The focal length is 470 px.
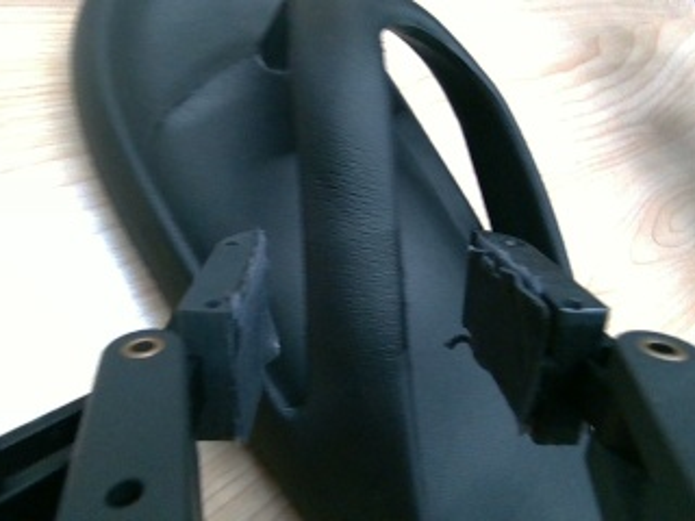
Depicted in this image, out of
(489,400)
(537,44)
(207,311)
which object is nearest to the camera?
(207,311)

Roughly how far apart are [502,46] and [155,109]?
0.688 feet

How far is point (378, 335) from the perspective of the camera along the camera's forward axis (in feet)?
0.361

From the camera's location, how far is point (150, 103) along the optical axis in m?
0.139

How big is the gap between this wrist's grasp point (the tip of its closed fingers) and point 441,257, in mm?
82

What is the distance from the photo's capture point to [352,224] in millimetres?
114

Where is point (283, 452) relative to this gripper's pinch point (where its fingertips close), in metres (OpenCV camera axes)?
(-0.020, 0.042, 0.007)

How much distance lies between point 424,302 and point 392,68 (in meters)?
0.114

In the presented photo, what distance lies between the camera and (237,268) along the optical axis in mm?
86

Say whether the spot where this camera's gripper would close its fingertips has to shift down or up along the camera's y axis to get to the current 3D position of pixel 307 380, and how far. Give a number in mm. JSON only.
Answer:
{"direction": "down", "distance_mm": 22}

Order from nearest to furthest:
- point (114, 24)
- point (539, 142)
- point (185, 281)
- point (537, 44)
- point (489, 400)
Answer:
1. point (185, 281)
2. point (114, 24)
3. point (489, 400)
4. point (539, 142)
5. point (537, 44)

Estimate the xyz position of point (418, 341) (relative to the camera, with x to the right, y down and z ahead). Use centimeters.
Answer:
(2.5, 2.9, 17.1)

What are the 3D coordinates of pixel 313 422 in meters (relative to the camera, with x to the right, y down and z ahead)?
(-0.008, 0.040, 0.115)

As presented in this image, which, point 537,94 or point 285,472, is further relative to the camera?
point 537,94

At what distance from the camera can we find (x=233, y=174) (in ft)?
0.486

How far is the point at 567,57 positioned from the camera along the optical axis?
0.981ft

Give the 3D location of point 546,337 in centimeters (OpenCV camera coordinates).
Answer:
(3.2, 1.3, 7.8)

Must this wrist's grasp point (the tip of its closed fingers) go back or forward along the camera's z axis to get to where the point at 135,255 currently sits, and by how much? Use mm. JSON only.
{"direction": "forward", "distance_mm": 25}

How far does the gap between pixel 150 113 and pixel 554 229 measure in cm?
12.9

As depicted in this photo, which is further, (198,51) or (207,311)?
(198,51)

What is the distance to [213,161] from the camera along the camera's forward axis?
14.6cm

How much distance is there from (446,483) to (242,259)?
0.368ft

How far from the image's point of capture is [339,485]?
0.379 ft

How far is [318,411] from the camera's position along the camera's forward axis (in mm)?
115

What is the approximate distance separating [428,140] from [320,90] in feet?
0.309

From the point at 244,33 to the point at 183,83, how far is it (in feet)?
0.111
